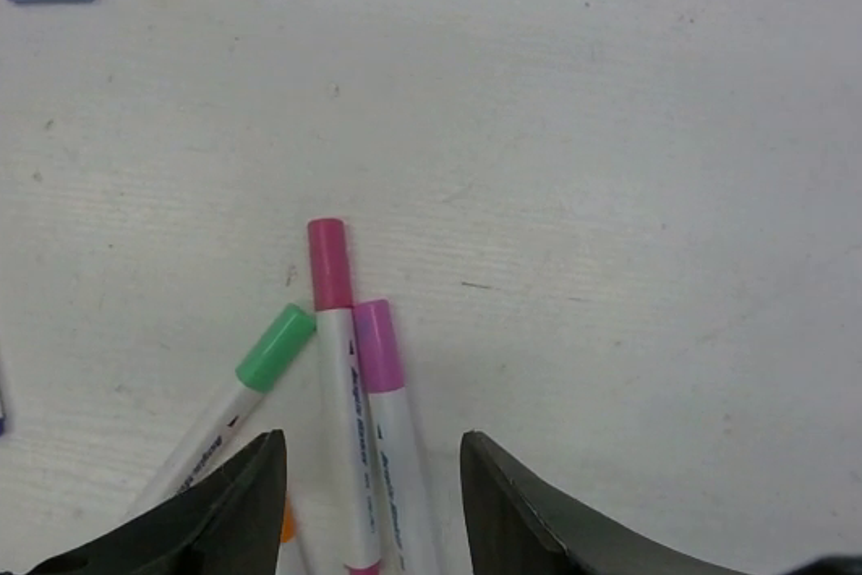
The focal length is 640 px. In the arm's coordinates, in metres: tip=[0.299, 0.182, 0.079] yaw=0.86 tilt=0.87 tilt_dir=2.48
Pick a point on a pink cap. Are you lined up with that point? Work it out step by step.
Pink cap: at (373, 323)
Where the gripper would land if lowered straight down: (384, 396)
Error right in the picture ≈ -0.004 m
Error up in the picture ≈ 0.024 m
Picture right, in the arm's axes = (cos(yaw), sin(yaw)) = (cos(0.86), sin(0.86)) = (0.652, 0.758)
Picture up, in the arm's axes = (-sin(yaw), cos(yaw)) = (-0.758, 0.652)
Move = error right · picture right + error up · picture up = -0.004 · (0.652, 0.758) + 0.024 · (-0.758, 0.652) = (-0.021, 0.013) m
Target = tip + move = (0.299, 0.182) + (-0.021, 0.013) = (0.278, 0.195) m
Length of the move = √((-0.021)² + 0.013²) = 0.025 m
Lined up (within 0.02 m)? 0.025 ≥ 0.02, so no
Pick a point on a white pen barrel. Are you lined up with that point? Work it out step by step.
White pen barrel: at (344, 400)
Where the gripper would land if lowered straight down: (384, 396)
Error right in the picture ≈ -0.014 m
Error up in the picture ≈ -0.001 m
Picture right, in the arm's axes = (cos(yaw), sin(yaw)) = (cos(0.86), sin(0.86)) = (0.652, 0.758)
Picture up, in the arm's axes = (-sin(yaw), cos(yaw)) = (-0.758, 0.652)
Move = error right · picture right + error up · picture up = -0.014 · (0.652, 0.758) + (-0.001) · (-0.758, 0.652) = (-0.008, -0.011) m
Target = tip + move = (0.299, 0.182) + (-0.008, -0.011) = (0.291, 0.171) m
Length of the move = √((-0.008)² + (-0.011)²) = 0.014 m
Lined up (within 0.02 m)? 0.014 < 0.02, so yes
